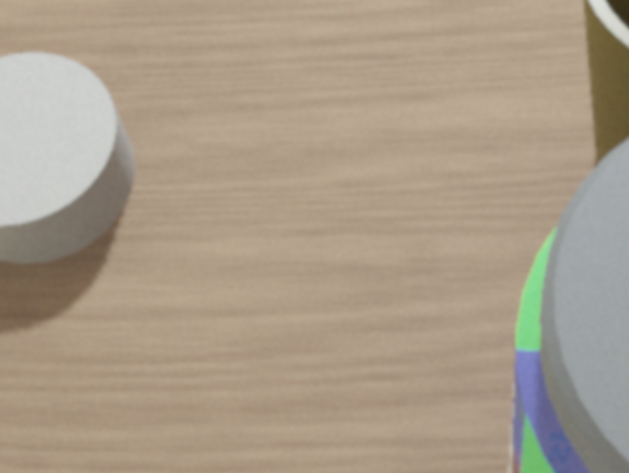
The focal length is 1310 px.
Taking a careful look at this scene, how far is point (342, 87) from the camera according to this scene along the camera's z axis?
15.73 inches

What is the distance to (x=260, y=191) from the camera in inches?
15.17

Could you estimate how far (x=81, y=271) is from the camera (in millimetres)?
380

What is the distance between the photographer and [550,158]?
0.379 m

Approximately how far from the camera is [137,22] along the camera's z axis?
1.379 feet
